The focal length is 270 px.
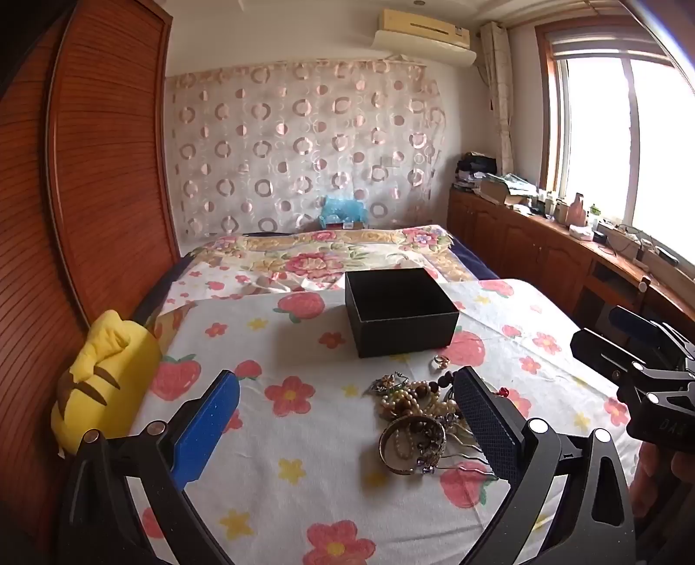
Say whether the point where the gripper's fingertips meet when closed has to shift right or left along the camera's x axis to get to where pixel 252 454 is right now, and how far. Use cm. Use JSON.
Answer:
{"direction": "left", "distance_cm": 8.9}

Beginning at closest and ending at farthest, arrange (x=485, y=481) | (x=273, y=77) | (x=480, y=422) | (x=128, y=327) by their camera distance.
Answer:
(x=480, y=422), (x=485, y=481), (x=128, y=327), (x=273, y=77)

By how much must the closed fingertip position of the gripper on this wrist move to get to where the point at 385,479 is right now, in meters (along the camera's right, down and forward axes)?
(0.034, 0.126, 0.061)

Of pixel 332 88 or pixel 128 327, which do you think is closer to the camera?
pixel 128 327

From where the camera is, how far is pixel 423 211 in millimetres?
2195

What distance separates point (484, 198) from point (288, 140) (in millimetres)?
1572

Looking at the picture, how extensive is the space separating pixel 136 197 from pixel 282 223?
139.4cm

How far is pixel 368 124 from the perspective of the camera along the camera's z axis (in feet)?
5.95

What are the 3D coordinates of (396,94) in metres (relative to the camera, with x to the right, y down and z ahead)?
(0.398, -1.625, 1.687)

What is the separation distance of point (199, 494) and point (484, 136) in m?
2.81

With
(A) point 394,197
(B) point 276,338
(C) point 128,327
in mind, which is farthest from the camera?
(A) point 394,197

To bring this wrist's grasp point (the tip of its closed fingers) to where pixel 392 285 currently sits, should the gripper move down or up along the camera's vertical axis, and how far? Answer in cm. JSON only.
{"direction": "up", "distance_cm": 5.1}

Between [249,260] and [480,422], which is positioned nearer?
[480,422]

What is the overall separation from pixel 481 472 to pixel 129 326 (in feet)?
2.31

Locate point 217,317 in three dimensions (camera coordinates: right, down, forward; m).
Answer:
(-0.208, 0.036, 0.393)

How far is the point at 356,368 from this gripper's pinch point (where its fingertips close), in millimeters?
189

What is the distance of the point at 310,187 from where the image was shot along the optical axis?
2.03 meters

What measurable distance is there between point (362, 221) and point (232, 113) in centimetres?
138.8

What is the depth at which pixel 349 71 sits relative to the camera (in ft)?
5.10

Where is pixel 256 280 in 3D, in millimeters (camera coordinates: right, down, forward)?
(-374, -62, 1065)

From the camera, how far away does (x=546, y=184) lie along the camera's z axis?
1.47 metres

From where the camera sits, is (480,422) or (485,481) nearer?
(480,422)

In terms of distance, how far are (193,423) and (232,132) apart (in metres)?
2.23

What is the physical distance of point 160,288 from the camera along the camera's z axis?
0.87m

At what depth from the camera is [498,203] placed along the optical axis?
1.60 metres

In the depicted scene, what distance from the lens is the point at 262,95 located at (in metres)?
1.56

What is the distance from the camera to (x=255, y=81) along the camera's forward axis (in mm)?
1481
